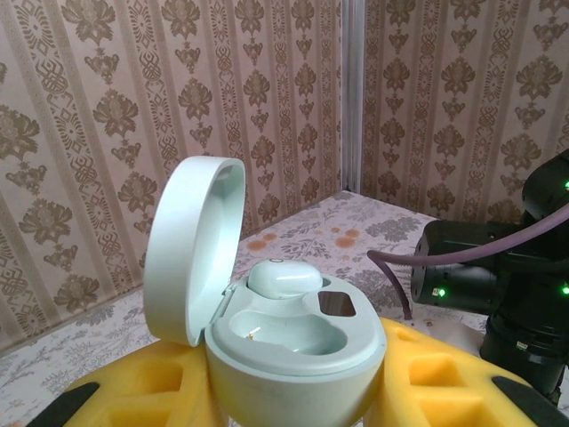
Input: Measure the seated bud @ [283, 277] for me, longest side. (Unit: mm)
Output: Roughly 20 millimeters at its longest.
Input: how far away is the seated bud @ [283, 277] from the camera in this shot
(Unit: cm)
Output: Maybe 9.2 centimeters.
